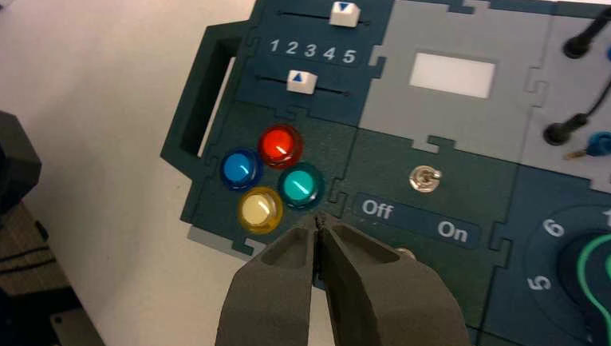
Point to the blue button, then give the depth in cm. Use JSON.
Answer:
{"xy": [241, 169], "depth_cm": 24.0}

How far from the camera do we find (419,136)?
0.733 ft

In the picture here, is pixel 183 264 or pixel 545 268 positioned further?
pixel 183 264

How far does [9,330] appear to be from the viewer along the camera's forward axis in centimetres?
36.9

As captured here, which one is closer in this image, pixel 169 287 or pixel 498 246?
pixel 498 246

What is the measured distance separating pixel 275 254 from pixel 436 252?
146 millimetres

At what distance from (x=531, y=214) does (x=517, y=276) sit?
0.037m

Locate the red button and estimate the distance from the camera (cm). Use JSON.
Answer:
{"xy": [280, 145], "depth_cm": 23.6}

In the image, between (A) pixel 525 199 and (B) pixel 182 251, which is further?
(B) pixel 182 251

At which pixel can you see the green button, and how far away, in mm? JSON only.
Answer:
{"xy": [301, 184], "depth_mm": 227}

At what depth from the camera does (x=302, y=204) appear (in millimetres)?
229

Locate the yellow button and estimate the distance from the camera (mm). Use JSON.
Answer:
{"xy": [260, 210], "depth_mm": 232}

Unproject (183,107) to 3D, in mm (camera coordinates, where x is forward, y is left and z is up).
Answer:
(271, 100, 53)

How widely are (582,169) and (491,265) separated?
0.247 feet

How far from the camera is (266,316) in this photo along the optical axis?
7.0cm

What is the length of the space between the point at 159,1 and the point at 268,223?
0.349 meters

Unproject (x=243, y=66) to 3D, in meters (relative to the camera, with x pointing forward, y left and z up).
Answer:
(0.265, 0.049, 0.084)

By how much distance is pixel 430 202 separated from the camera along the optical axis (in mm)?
214

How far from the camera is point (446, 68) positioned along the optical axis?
0.228 m

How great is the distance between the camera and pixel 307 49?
9.99 inches

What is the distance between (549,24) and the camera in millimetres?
217
